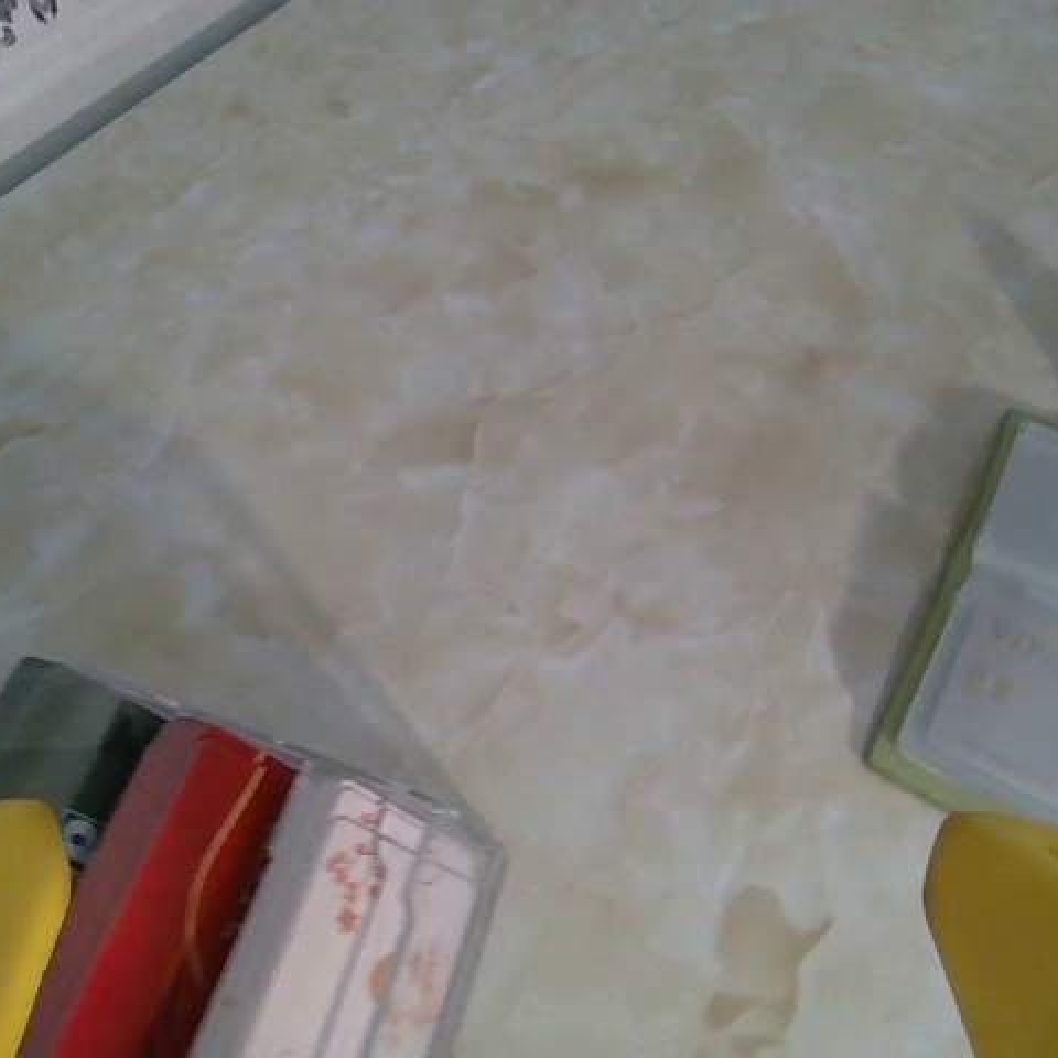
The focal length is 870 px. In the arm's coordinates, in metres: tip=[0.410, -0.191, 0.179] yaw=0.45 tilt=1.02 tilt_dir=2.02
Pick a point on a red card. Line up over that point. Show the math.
Red card: pixel (166, 887)
Spot straight below the gripper: (495, 990)
Gap right in the picture ≈ -0.074 m
Gap up in the picture ≈ 0.016 m
Picture right, in the arm's axes = (cos(yaw), sin(yaw)) = (cos(0.45), sin(0.45)) = (0.900, 0.435)
Picture up, in the arm's axes = (-sin(yaw), cos(yaw)) = (-0.435, 0.900)
Move = gap right × picture right + gap up × picture up = -0.074 × (0.900, 0.435) + 0.016 × (-0.435, 0.900) = (-0.074, -0.018) m
Goal = tip + move = (0.410, -0.191) + (-0.074, -0.018) = (0.336, -0.209) m
Distance to move = √((-0.074)² + (-0.018)²) = 0.076 m
Lined up to begin with (within 0.02 m)? 0.076 ≥ 0.02, so no
